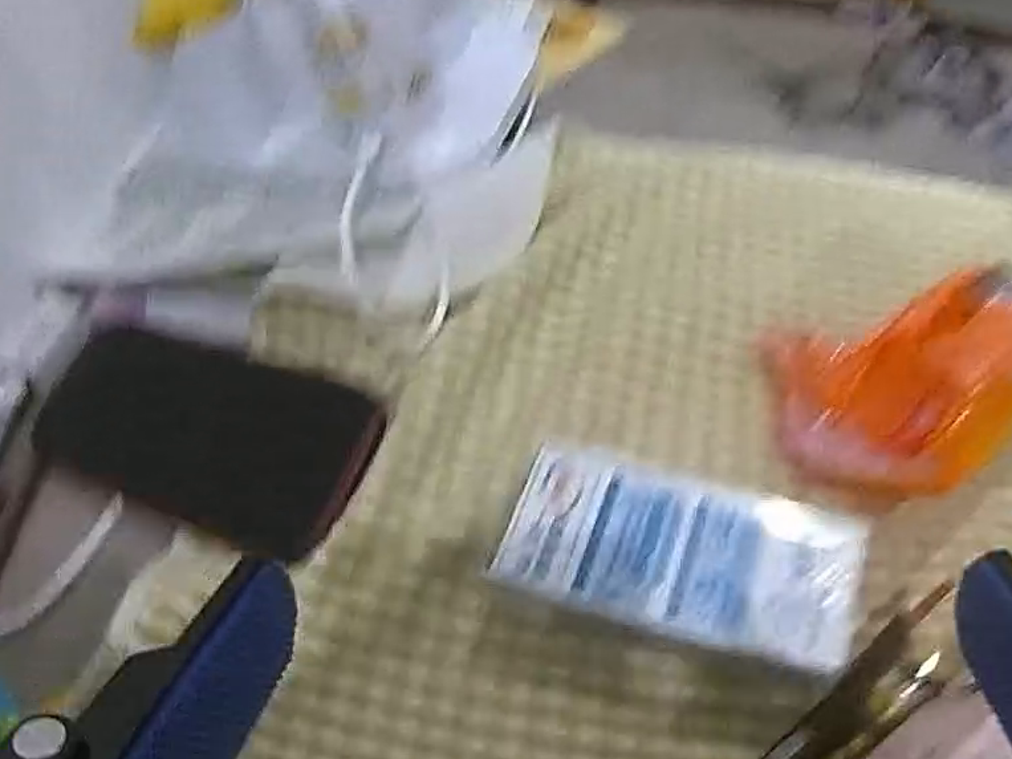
With respect to the image's vertical axis, is the small blue-and-white carton near (682, 573) displaced down or up from the black phone?
1: down
2: up
-> 1
The small blue-and-white carton near (682, 573) stays put; if you carried the orange wrapper there, would you move it right or left across the image?
1: left
2: right
-> 1
As the frame is displayed, does the orange wrapper sit down or up from the small blue-and-white carton near (682, 573)?
1: up
2: down
-> 1
